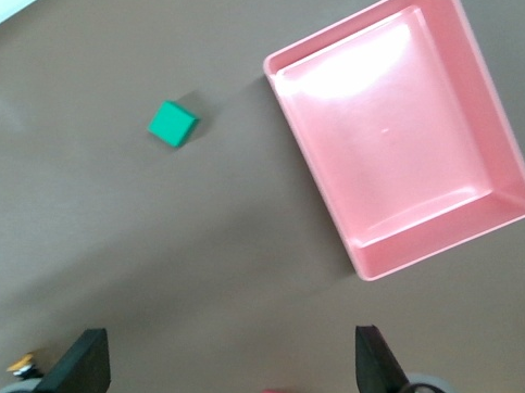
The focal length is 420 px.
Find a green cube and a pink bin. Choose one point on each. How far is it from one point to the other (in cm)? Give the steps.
Green cube: at (174, 123), depth ≈ 59.3 cm
Pink bin: at (386, 96), depth ≈ 60.6 cm
Gap across the image ≈ 30.5 cm
Depth gap = 60.6 - 59.3 = 1.3 cm
Total distance = √(gap across the image² + depth gap²) = √(30.5² + 1.3²) = 30.5 cm
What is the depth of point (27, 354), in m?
0.719
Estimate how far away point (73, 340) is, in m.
0.707
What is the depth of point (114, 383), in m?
0.713
